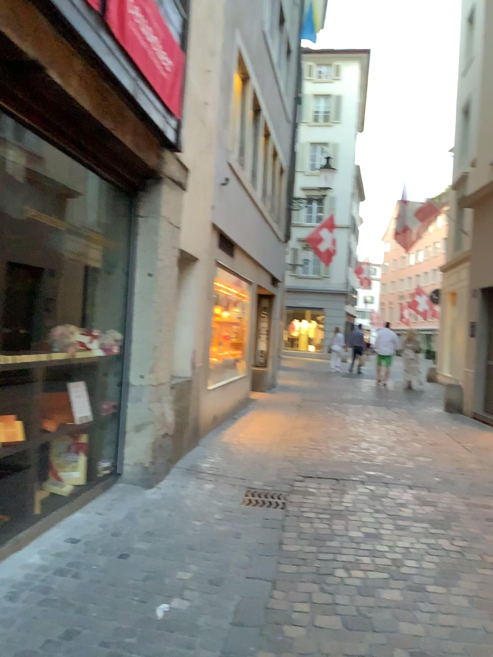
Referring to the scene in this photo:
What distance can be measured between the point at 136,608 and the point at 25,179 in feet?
9.45

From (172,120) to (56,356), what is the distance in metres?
1.91

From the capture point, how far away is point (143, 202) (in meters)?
4.57

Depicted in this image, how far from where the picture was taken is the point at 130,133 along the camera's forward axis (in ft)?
11.9

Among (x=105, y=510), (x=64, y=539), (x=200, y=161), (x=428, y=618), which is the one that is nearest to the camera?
(x=428, y=618)

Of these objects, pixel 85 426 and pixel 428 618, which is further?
pixel 85 426

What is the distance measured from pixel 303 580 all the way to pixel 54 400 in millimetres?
2169

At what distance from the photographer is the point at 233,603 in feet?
9.08

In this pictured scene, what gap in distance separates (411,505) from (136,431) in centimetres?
235

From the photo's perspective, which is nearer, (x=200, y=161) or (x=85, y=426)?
(x=85, y=426)

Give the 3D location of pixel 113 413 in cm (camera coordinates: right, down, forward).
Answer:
(-107, 74, 442)

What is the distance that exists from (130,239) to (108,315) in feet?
2.21

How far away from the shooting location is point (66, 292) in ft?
15.0

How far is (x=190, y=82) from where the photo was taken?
457 centimetres

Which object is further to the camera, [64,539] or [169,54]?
[169,54]

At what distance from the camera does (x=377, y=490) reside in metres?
4.93

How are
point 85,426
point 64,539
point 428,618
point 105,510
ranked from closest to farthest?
point 428,618 < point 64,539 < point 105,510 < point 85,426

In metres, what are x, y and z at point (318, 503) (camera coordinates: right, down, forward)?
(0.60, 1.49, 4.51)

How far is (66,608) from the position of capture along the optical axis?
256cm

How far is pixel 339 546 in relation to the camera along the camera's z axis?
11.7ft

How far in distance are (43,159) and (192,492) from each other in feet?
9.21

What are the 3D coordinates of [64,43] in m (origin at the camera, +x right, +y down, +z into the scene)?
(-0.95, -1.46, 2.89)

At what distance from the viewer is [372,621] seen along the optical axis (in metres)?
2.65
